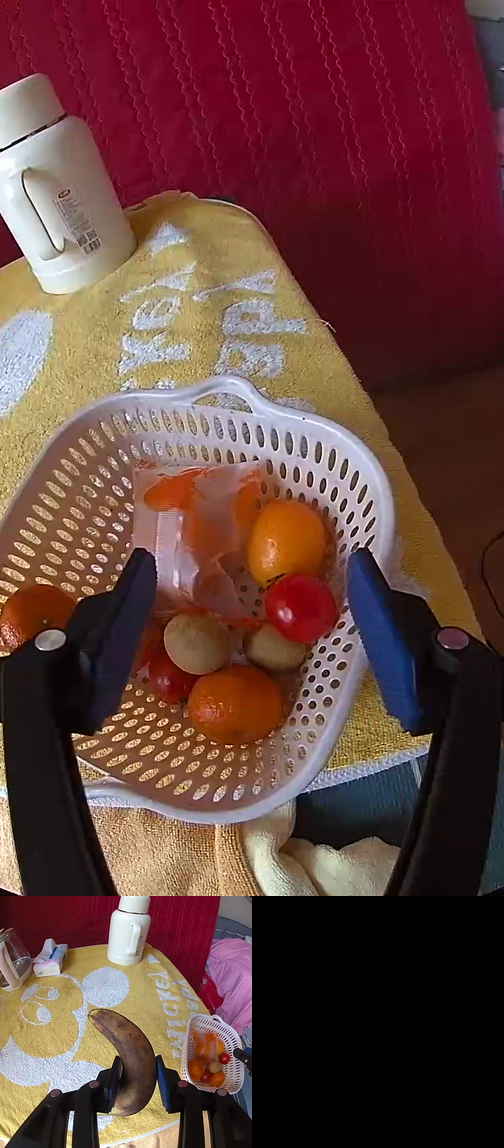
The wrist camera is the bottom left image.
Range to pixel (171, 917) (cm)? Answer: 67
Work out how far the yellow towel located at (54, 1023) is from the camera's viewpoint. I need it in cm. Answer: 28
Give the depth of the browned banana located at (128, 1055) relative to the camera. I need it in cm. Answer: 11
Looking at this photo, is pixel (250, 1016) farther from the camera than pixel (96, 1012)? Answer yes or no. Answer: Yes
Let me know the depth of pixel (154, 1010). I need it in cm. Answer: 33
